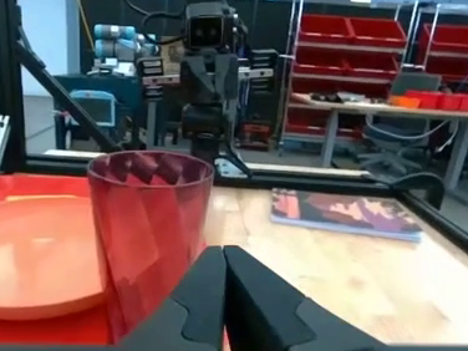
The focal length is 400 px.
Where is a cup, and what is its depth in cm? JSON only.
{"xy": [149, 228], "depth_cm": 25.2}
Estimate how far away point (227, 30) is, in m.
0.506
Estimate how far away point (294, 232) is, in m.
0.563
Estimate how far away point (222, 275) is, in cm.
8.4
